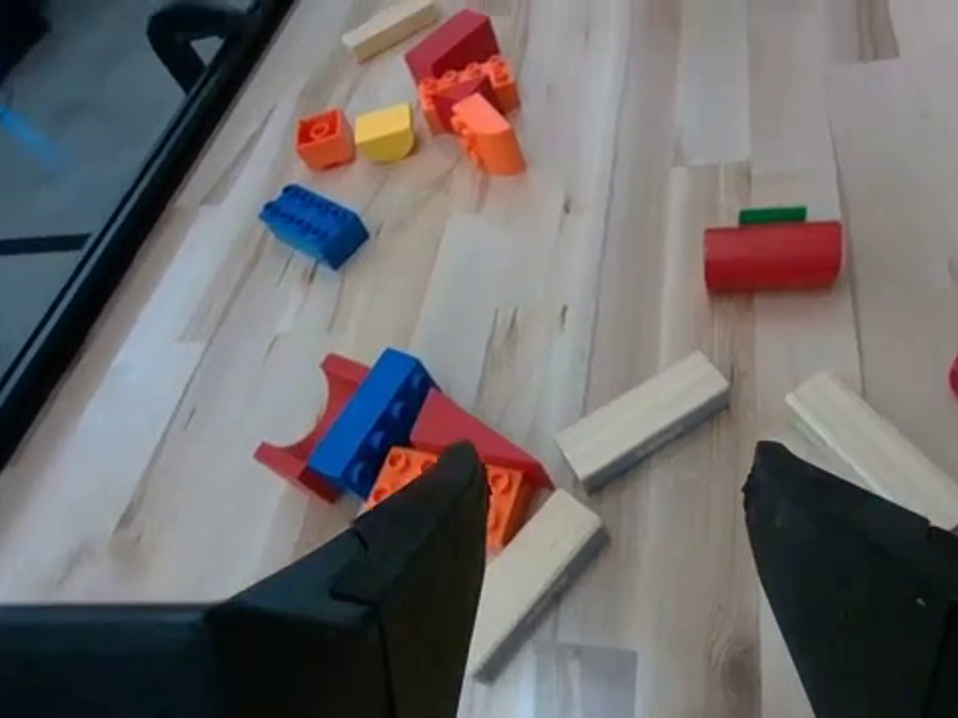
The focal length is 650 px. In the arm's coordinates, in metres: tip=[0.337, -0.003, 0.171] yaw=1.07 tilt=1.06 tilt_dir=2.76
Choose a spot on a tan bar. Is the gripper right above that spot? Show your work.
Tan bar: pixel (533, 579)
Spot straight below the gripper: (679, 697)
Offset right in the picture ≈ -0.049 m
Offset up in the picture ≈ 0.040 m
Picture right, in the arm's axes = (cos(yaw), sin(yaw)) = (cos(1.07), sin(1.07)) = (0.480, 0.877)
Picture up, in the arm's axes = (-sin(yaw), cos(yaw)) = (-0.877, 0.480)
Move = offset right · picture right + offset up · picture up = -0.049 · (0.480, 0.877) + 0.040 · (-0.877, 0.480) = (-0.059, -0.024) m
New position = tip + move = (0.337, -0.003) + (-0.059, -0.024) = (0.278, -0.027) m
Length of the move = √((-0.059)² + (-0.024)²) = 0.064 m
Lined up (within 0.02 m)? 0.064 ≥ 0.02, so no
